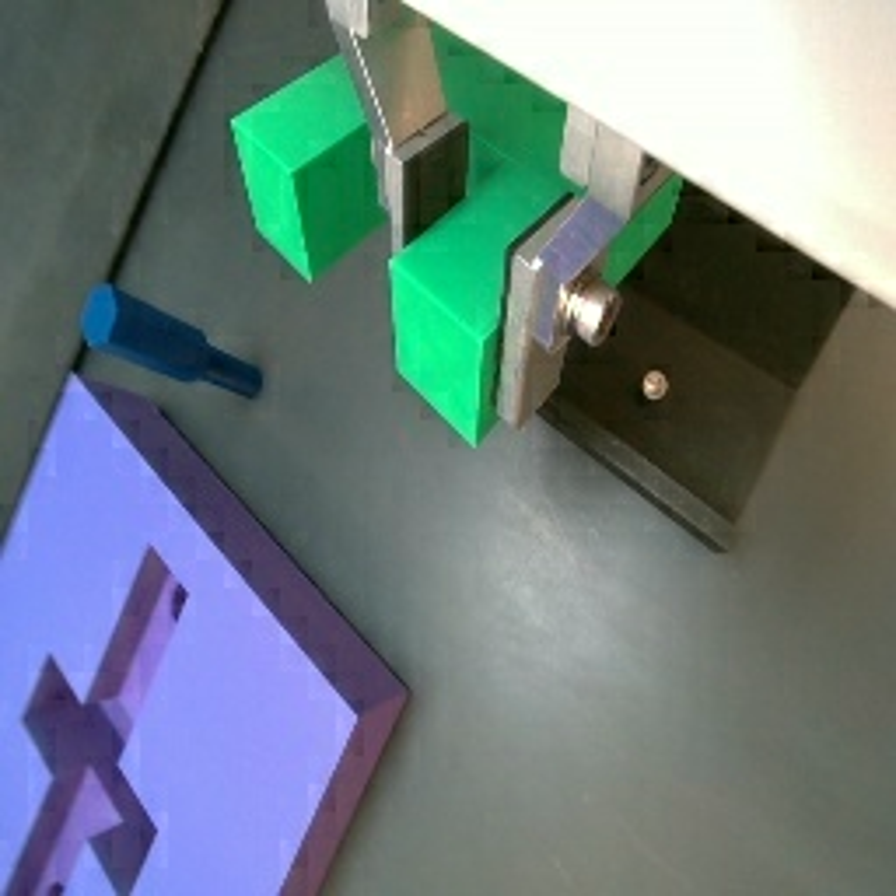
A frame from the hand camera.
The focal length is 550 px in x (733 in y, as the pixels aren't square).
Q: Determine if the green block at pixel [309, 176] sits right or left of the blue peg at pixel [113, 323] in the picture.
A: right
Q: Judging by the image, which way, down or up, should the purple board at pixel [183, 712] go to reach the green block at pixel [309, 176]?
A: up
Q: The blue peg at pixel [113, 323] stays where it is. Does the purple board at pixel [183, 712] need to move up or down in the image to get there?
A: up
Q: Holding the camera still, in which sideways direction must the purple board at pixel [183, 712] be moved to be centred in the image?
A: right
